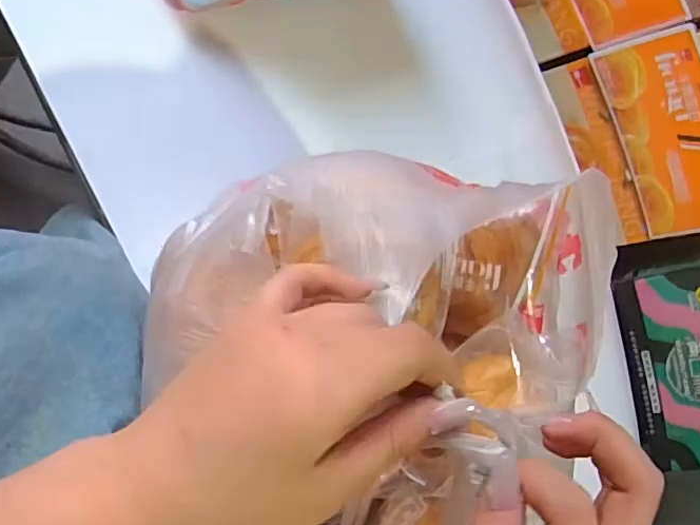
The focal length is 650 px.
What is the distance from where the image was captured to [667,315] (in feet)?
4.354

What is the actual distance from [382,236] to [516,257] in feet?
0.328

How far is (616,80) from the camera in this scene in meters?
1.222

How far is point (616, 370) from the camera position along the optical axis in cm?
119.8

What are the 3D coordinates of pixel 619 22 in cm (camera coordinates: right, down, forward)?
(59.8, -52.0, 123.8)

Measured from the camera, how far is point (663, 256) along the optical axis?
1.295 metres

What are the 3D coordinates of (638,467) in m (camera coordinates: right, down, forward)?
(0.103, 0.063, 0.199)

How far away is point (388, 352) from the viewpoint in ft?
0.645

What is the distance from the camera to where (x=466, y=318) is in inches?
14.16

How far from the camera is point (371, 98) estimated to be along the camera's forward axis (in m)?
0.674

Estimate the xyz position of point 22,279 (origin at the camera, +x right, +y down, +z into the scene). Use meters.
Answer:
(-0.151, 0.004, 0.275)

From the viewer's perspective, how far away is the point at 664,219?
126.0 cm

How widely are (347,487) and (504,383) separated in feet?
0.482

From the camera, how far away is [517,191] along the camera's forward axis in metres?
0.347
